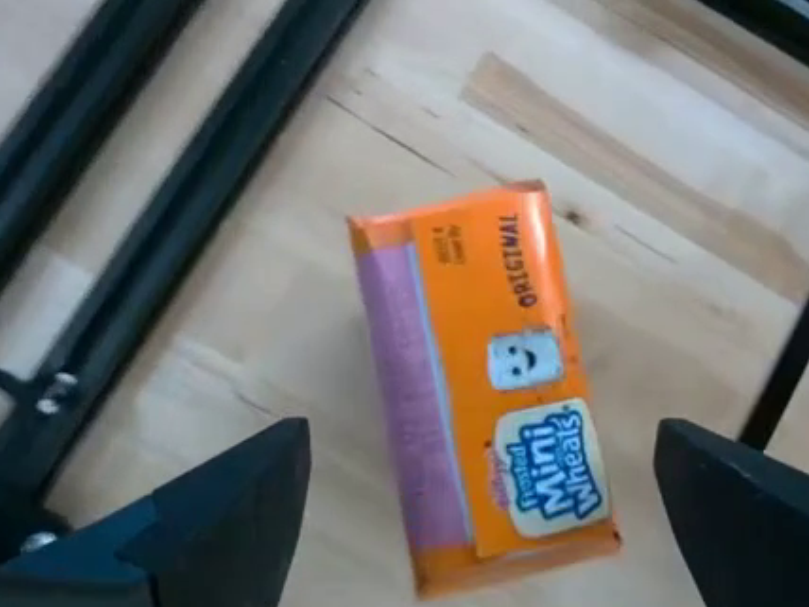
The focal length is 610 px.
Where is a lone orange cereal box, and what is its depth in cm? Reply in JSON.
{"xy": [484, 392], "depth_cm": 11.1}
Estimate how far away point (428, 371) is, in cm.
11.1
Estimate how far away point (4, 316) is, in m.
0.220
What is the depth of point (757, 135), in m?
0.256
